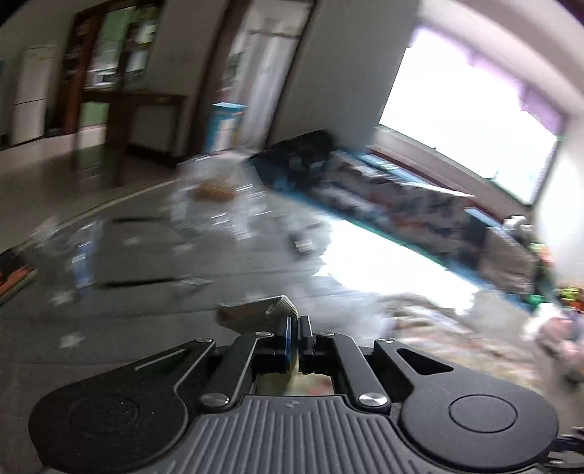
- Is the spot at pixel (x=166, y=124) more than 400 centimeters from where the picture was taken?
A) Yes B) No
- B)
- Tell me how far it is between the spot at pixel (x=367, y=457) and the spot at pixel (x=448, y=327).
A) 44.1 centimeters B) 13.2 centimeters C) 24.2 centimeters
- A)
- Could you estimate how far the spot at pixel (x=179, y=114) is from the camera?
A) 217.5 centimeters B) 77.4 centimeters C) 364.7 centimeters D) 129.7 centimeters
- A)
